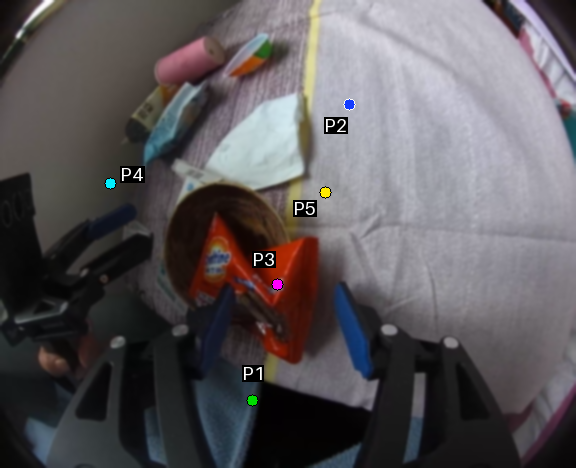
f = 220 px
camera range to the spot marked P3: 11 cm
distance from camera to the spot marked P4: 33 cm
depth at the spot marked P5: 15 cm
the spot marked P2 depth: 15 cm
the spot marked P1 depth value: 14 cm
